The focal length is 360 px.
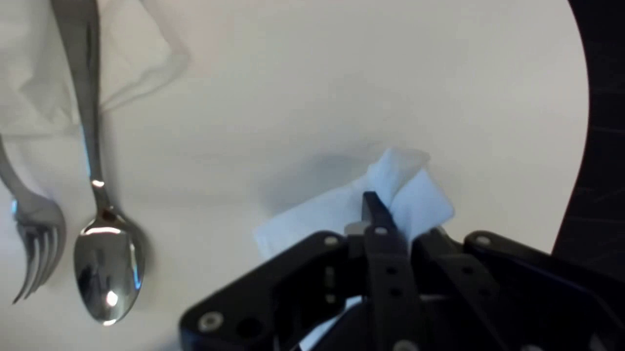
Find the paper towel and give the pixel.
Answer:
(348,202)

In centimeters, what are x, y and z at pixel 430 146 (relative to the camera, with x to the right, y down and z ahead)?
(6.5, -1.7, 20.4)

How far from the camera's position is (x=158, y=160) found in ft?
0.632

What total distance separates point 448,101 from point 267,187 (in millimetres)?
110

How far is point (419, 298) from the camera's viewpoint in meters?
0.088

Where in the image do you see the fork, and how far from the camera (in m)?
[41, 215], 0.187 m

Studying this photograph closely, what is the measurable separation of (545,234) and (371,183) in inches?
5.78

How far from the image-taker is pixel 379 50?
7.15 inches

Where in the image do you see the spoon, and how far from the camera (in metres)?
(108, 267), 0.189 metres

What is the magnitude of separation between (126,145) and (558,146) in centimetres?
24.4

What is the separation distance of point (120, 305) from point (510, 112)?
23.9cm

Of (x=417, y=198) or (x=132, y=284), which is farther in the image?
(x=132, y=284)

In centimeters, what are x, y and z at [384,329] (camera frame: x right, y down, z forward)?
(1.4, 3.2, 7.4)

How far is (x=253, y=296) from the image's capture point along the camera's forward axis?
0.094 m

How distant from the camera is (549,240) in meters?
0.237

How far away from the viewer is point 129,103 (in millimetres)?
181

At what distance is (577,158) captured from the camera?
0.709ft

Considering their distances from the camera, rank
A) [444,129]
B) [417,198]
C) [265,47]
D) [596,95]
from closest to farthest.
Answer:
[417,198] → [265,47] → [444,129] → [596,95]

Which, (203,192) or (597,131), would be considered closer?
(203,192)

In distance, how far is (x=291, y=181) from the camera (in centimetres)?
20.3
